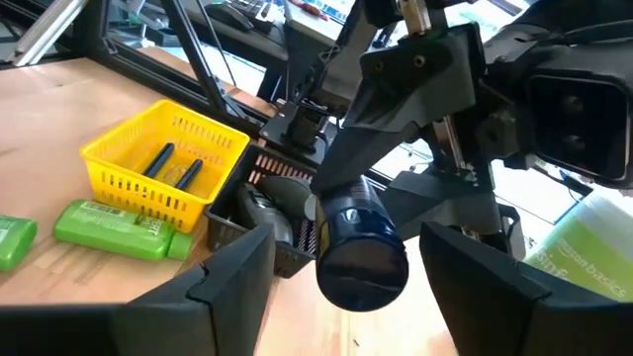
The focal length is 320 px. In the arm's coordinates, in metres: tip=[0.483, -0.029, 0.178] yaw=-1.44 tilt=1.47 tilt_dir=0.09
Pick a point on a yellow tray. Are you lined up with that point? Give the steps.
Yellow tray: pixel (120, 153)
Going straight down, the gripper lands at: (354, 231)
Error right in the picture ≈ -0.168 m
Error up in the picture ≈ 0.202 m
Picture right, in the arm's axes = (cos(yaw), sin(yaw)) = (cos(-1.44), sin(-1.44)) = (0.130, -0.991)
Picture up, in the arm's axes = (-sin(yaw), cos(yaw)) = (0.991, 0.130)
Move = error right × picture right + error up × picture up = -0.168 × (0.130, -0.991) + 0.202 × (0.991, 0.130) = (0.178, 0.193) m
New position = tip + move = (0.483, -0.029) + (0.178, 0.193) = (0.661, 0.164) m
Length of the move = √(0.178² + 0.193²) = 0.263 m
Lined up (within 0.02 m)? 0.263 ≥ 0.02, so no
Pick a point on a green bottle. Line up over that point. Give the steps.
Green bottle: pixel (95, 225)
Going straight down, the gripper lands at: (354, 231)
Error right in the picture ≈ -0.136 m
Error up in the picture ≈ 0.115 m
Picture right, in the arm's axes = (cos(yaw), sin(yaw)) = (cos(-1.44), sin(-1.44)) = (0.130, -0.991)
Picture up, in the arm's axes = (-sin(yaw), cos(yaw)) = (0.991, 0.130)
Move = error right × picture right + error up × picture up = -0.136 × (0.130, -0.991) + 0.115 × (0.991, 0.130) = (0.096, 0.150) m
New position = tip + move = (0.483, -0.029) + (0.096, 0.150) = (0.579, 0.121) m
Length of the move = √(0.096² + 0.150²) = 0.178 m
Lined up before the move (within 0.02 m)? 0.178 ≥ 0.02, so no
